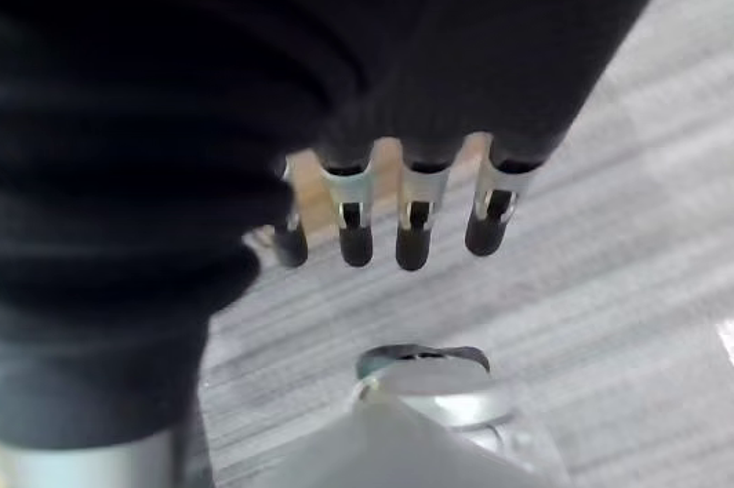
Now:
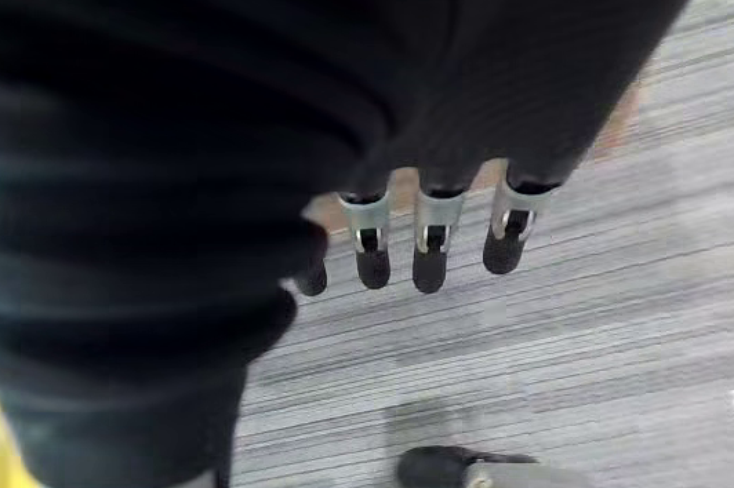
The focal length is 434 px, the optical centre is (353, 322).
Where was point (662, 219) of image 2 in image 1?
[627, 170]
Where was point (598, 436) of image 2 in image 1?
[592, 398]
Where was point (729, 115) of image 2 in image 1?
[679, 52]
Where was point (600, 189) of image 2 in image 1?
[561, 148]
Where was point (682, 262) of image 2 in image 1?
[651, 211]
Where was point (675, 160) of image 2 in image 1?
[631, 107]
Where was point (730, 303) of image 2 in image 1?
[704, 245]
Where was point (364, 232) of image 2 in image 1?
moved
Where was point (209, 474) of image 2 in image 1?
on the gripper
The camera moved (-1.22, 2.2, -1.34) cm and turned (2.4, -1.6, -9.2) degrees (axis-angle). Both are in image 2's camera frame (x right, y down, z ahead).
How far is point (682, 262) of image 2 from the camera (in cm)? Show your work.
Match in image 1: (651, 211)
Lens distortion: small
Without the rotation = (651, 211) rotated by (-2.4, 1.6, 9.2) degrees = (680, 278)
Parallax in y = 278 − 262 = 16 px
Pixels from centre = 278 − 322 = -44 px
Depth = (focal length × move down − pixels from centre × move ahead) ÷ parallax = (434 × 2.2 − (-44) × (-1.34)) ÷ 16 = (954.8 − 58.96) ÷ 16 = 895.84 ÷ 16 = 56.0 cm
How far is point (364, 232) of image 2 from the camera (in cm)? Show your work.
Match in image 1: it moved, so can't triangulate
Estimated depth ≈ 18.2 cm
